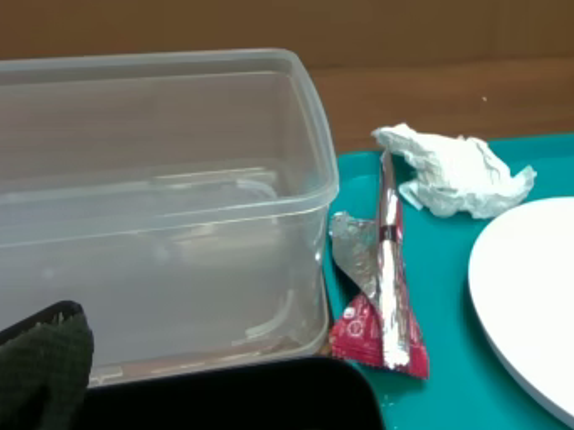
[request] Distance between end-effector fingertips and the tub at (67, 205) in cm? Digits only.
[reply] 34.6
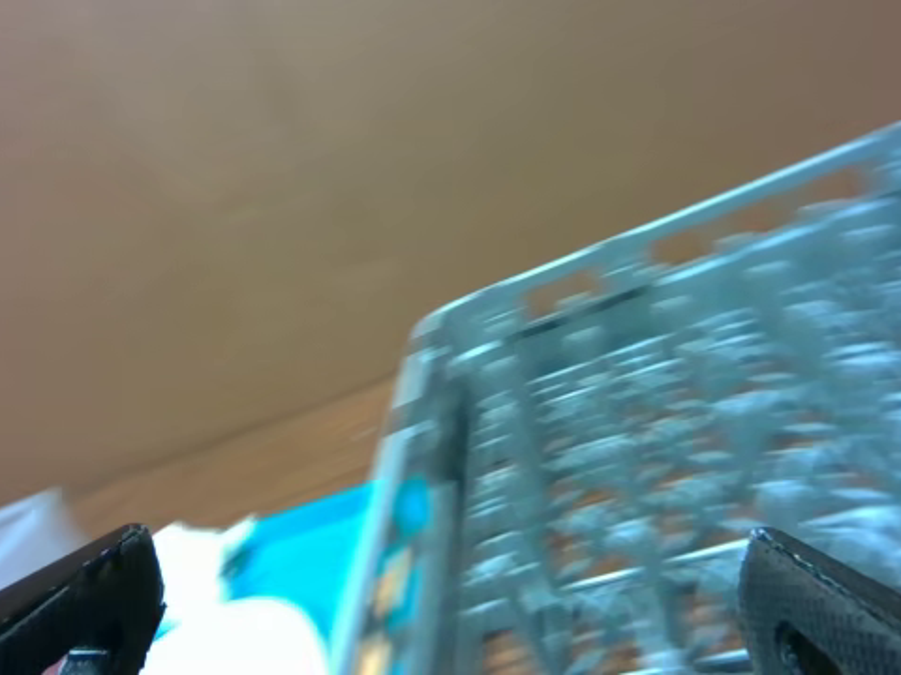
[request] Distance between end-effector fingertips and the teal tray at (303, 535) in cm? Digits only.
[reply] 40.5
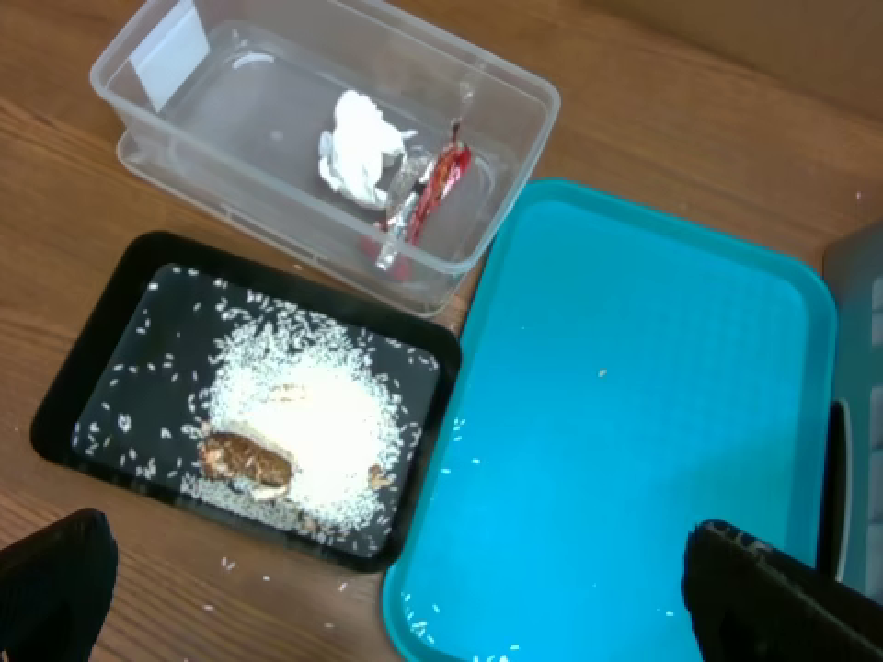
[request] Distance between end-effector fingertips and the black tray at (105, 376) in cm? Digits only.
[reply] 41.9
